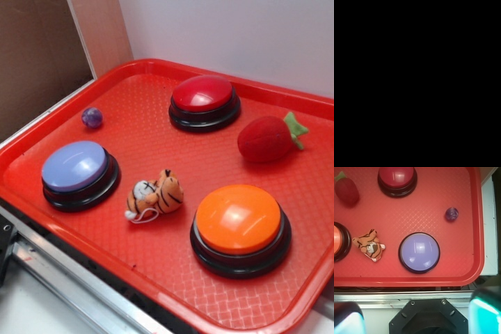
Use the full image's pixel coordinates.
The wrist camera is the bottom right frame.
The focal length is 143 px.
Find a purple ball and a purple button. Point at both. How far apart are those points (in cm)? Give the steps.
Purple ball: at (451, 214), depth ≈ 29.4 cm
Purple button: at (418, 252), depth ≈ 28.2 cm
Gap in the image plane ≈ 10.5 cm
Depth gap = 29.4 − 28.2 = 1.2 cm
Total distance = √(gap in the image plane² + depth gap²) = √(10.5² + 1.2²) = 10.6 cm
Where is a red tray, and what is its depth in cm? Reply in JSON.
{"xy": [476, 219], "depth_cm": 31.2}
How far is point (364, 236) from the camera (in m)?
0.288
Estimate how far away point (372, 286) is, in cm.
30.4
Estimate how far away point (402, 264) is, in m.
0.300
